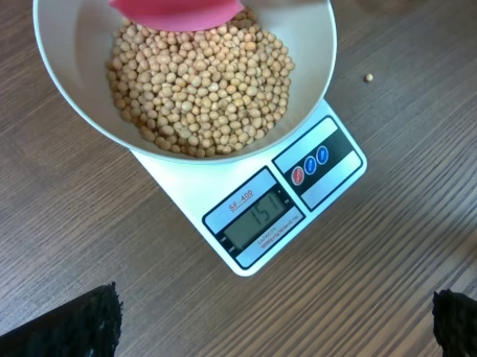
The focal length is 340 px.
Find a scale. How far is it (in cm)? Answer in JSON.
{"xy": [250, 200], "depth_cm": 27.2}
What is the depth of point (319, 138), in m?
0.29
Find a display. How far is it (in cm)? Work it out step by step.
Pixel: (250, 223)
Edges: (231, 241), (279, 199)
Apparent size = √((279 - 231)² + (241 - 199)²) = 64 px
True size ≈ 5.1 cm
Depth = focal length · true size / apparent size = 340 · 5.1 / 64 = 27.1 cm
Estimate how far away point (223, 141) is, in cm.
23.5
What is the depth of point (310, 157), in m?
0.29
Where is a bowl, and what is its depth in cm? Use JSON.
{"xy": [76, 22], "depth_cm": 20.1}
